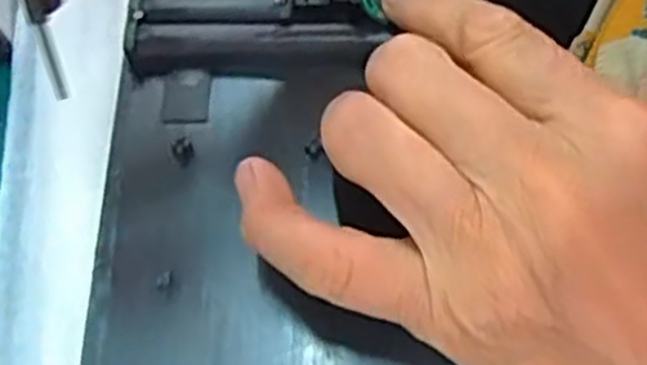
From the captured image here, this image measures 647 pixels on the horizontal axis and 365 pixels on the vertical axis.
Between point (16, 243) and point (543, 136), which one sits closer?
point (543, 136)

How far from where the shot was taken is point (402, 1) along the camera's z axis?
25.2 cm

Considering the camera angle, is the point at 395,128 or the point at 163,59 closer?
the point at 395,128

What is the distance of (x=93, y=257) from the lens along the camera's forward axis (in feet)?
0.846

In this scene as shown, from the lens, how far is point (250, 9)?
27.5 cm

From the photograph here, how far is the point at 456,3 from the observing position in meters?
0.230

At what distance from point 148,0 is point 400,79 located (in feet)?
0.347

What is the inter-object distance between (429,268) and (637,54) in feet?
0.641

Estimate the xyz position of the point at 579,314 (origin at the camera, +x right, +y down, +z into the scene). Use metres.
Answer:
(0.063, 0.032, 0.207)

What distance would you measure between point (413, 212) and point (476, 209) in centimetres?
1.5

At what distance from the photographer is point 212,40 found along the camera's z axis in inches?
10.77

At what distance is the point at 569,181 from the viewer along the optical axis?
0.195 m

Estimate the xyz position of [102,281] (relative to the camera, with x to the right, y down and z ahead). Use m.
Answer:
(-0.065, 0.029, 0.255)

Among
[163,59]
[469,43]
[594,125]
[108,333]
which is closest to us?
[594,125]

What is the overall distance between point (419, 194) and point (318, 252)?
29 millimetres

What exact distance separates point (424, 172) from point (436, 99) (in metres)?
0.019

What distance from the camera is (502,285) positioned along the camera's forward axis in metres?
0.202

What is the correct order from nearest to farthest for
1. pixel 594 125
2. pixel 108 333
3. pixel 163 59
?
pixel 594 125
pixel 108 333
pixel 163 59

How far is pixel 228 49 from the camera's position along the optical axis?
275 mm

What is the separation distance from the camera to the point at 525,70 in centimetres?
21.2

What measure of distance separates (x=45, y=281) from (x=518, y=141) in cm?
14.3

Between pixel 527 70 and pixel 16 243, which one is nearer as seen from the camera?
pixel 527 70

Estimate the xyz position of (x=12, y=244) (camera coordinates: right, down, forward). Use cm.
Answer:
(-9.1, 1.8, 25.6)
